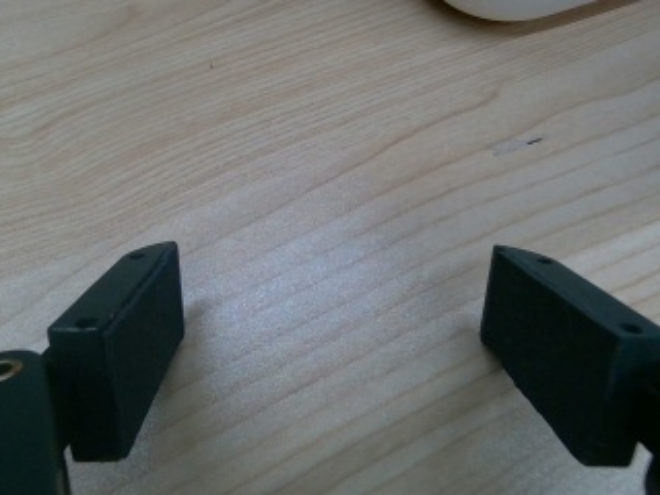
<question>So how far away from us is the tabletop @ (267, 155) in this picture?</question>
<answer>0.129 m.</answer>
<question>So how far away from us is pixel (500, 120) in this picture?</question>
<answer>0.143 m.</answer>
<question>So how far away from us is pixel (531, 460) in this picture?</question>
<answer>0.096 m.</answer>
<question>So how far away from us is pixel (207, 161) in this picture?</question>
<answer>0.126 m.</answer>
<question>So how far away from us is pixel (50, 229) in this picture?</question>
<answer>0.112 m.</answer>
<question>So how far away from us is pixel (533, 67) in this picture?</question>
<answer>0.156 m.</answer>
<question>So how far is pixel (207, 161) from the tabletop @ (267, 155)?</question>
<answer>0.017 m.</answer>
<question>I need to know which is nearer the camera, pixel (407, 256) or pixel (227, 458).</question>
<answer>Pixel (227, 458).</answer>
